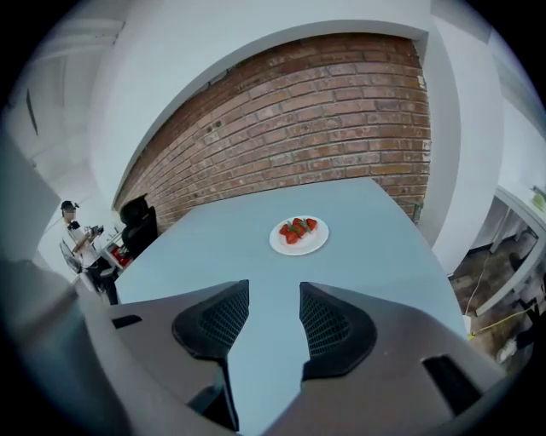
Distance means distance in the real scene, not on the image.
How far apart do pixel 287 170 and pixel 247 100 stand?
0.409m

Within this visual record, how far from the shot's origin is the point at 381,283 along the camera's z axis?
164 millimetres

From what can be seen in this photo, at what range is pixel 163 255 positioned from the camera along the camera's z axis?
0.452 m

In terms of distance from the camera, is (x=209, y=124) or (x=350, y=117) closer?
(x=350, y=117)

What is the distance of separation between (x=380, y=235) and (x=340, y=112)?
52.3 centimetres

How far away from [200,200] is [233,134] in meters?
0.593

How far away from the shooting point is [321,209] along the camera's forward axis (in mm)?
408

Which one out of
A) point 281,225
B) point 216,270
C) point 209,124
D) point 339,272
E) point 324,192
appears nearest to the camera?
point 339,272

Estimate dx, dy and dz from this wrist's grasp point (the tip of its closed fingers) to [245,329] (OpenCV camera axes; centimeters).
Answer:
(-4.0, 13.2, 6.4)

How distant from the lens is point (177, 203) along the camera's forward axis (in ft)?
3.510

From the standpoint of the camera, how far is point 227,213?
618 mm

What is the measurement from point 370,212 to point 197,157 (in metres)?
0.968

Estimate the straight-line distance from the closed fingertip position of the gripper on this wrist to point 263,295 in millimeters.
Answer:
147

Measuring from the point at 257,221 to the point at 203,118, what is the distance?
692mm

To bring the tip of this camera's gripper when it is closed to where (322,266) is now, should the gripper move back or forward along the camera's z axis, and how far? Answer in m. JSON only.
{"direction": "forward", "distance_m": 0.129}

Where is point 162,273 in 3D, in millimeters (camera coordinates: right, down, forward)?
(-387, 196, 344)

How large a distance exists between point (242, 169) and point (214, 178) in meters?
0.231

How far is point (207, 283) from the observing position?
27.4 centimetres

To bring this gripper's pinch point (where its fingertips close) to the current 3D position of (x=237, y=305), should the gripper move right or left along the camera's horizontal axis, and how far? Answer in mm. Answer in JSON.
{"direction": "left", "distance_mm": 20}

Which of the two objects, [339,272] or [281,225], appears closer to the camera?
[339,272]

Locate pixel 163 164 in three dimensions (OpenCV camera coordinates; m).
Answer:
(-0.940, -0.455, 0.851)

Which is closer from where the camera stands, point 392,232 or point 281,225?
point 392,232

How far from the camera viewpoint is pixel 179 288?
0.276 m

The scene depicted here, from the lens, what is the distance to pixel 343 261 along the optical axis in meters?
0.230

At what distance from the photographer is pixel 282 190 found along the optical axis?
665 mm

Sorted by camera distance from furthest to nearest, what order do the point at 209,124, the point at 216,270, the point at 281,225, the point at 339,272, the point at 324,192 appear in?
the point at 209,124, the point at 324,192, the point at 281,225, the point at 216,270, the point at 339,272

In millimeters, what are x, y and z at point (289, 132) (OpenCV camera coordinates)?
(75, -399, 532)
